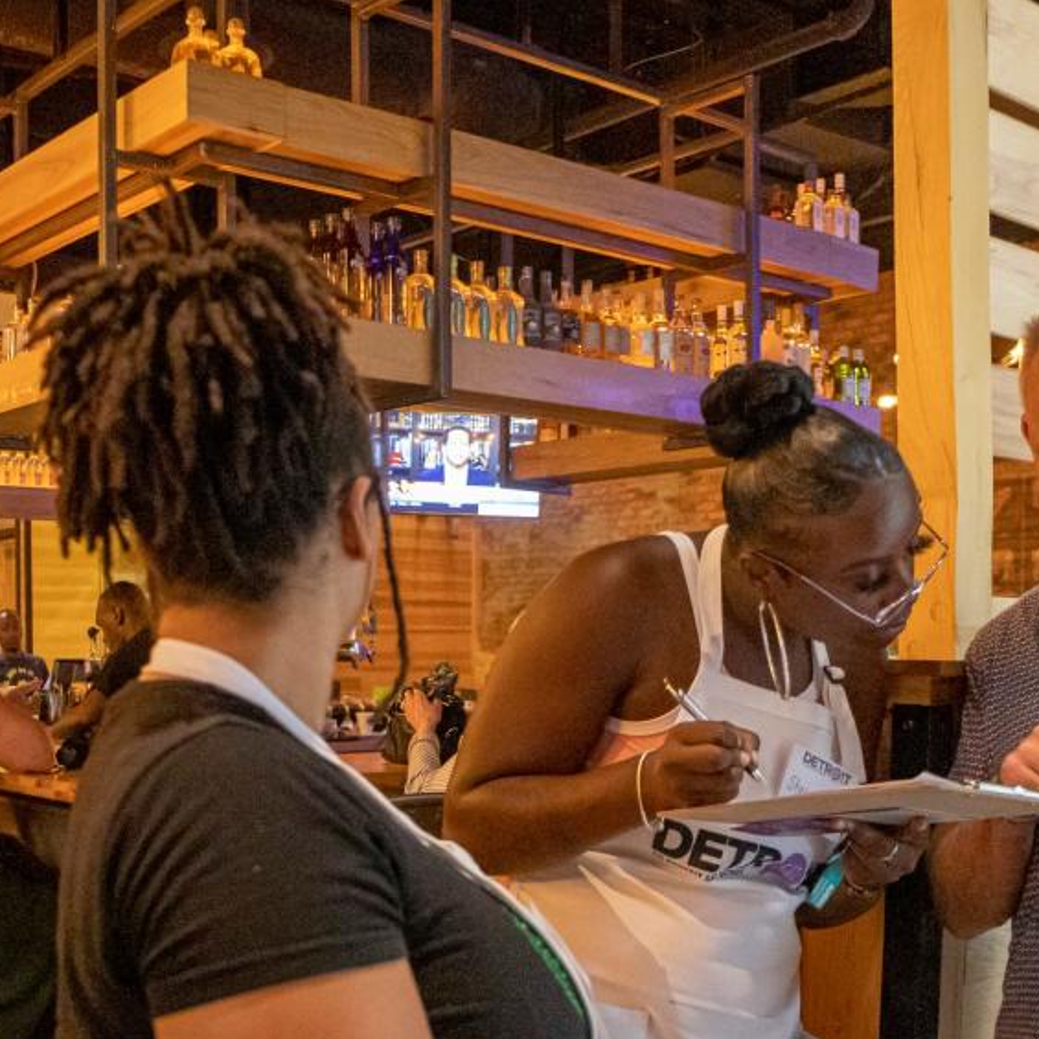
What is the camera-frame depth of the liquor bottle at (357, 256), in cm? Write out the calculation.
Edges: (357, 212), (362, 303)
Physical size across the line of sight ≈ 29.0 cm
Size in the image = √((362 - 357)² + (303 - 212)²) = 91 px
Focal length ≈ 1430 px
Depth = focal length × physical size / size in the image = 1430 × 29.0 / 91 = 455.7 cm
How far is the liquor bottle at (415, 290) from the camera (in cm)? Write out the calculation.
Edges: (417, 249), (417, 330)
Physical size across the line of sight ≈ 24.5 cm
Size in the image = 330 - 249 = 81 px
Depth = focal length × physical size / size in the image = 1430 × 24.5 / 81 = 432.5 cm
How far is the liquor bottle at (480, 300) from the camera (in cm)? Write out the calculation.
Edges: (478, 260), (479, 339)
Physical size across the line of sight ≈ 25.2 cm
Size in the image = √((479 - 478)² + (339 - 260)²) = 79 px
Depth = focal length × physical size / size in the image = 1430 × 25.2 / 79 = 456.2 cm
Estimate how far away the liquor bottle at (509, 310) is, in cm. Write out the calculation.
Edges: (507, 265), (507, 344)
Physical size across the line of sight ≈ 25.4 cm
Size in the image = 344 - 265 = 79 px
Depth = focal length × physical size / size in the image = 1430 × 25.4 / 79 = 459.8 cm
